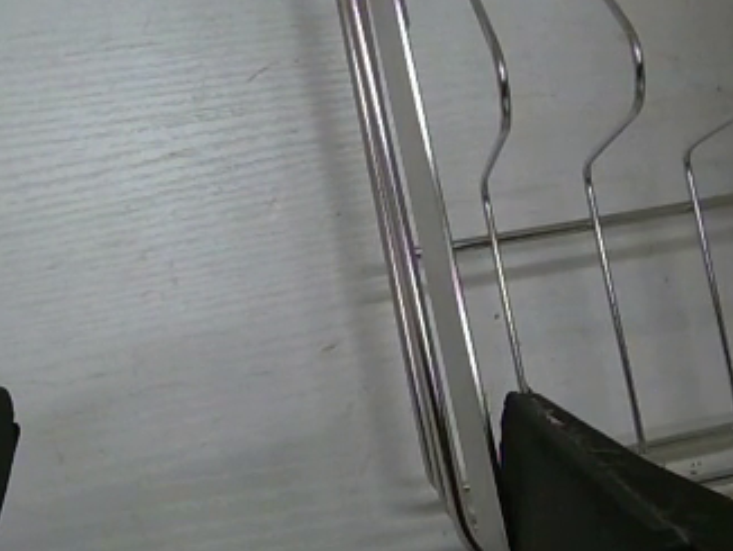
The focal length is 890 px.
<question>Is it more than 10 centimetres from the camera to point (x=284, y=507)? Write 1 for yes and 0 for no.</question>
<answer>1</answer>
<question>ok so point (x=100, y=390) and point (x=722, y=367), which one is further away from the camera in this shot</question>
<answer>point (x=722, y=367)</answer>
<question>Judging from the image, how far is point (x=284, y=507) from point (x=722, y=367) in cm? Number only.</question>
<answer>14.0</answer>
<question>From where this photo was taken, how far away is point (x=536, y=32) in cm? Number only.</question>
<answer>27.7</answer>
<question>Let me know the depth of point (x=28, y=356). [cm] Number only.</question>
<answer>23.4</answer>
